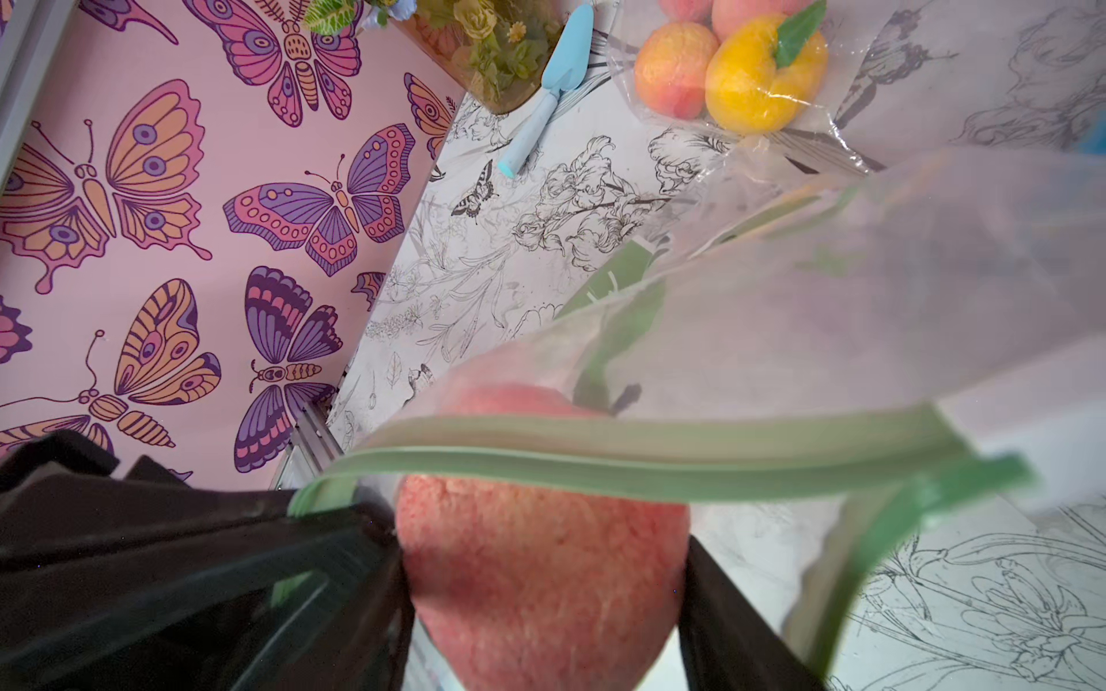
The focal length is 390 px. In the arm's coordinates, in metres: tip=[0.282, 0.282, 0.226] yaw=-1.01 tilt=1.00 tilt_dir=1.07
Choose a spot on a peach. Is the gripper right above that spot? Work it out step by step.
Peach: pixel (538, 568)
Where the gripper would land: (546, 560)
Gap right in the picture ≈ 0.013 m (measured in the arm's xy plane; from this camera angle, the point appears left of the landing spot)
Gap up in the picture ≈ 0.002 m
Picture right, in the arm's axes = (cos(yaw), sin(yaw)) = (cos(-1.01), sin(-1.01)) = (0.532, -0.847)
Picture up, in the arm's axes = (-sin(yaw), cos(yaw)) = (0.847, 0.532)
Move = gap right * picture right + gap up * picture up = 0.013 * (0.532, -0.847) + 0.002 * (0.847, 0.532) = (0.009, -0.010) m
New position = tip + move = (0.282, 0.282) + (0.009, -0.010) = (0.291, 0.272) m
Length of the move = sqrt(0.009^2 + (-0.010)^2) = 0.013 m
Lined up (within 0.02 m)? 0.013 < 0.02, so yes
